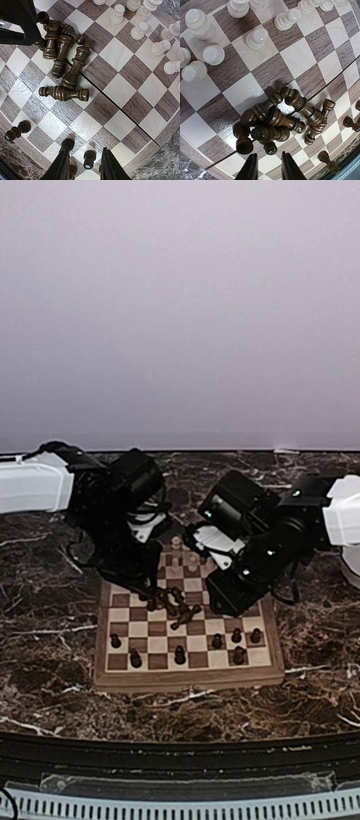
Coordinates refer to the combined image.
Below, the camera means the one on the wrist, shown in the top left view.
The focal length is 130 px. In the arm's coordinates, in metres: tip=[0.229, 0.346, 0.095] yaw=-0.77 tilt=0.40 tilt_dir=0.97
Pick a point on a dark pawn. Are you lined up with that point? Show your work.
Dark pawn: pixel (89, 159)
Spot straight below the gripper: (89, 130)
Error right in the picture ≈ 0.001 m
Error up in the picture ≈ -0.031 m
Picture right, in the arm's axes = (cos(yaw), sin(yaw)) = (cos(-0.77), sin(-0.77)) = (0.718, -0.696)
Picture up, in the arm's axes = (-sin(yaw), cos(yaw)) = (0.696, 0.718)
Move = error right * picture right + error up * picture up = 0.001 * (0.718, -0.696) + (-0.031) * (0.696, 0.718) = (-0.021, -0.023) m
Goal = tip + move = (0.229, 0.346) + (-0.021, -0.023) = (0.208, 0.323) m
Distance to move = sqrt((-0.021)^2 + (-0.023)^2) = 0.031 m
Lined up (within 0.02 m)? 0.031 >= 0.02, so no
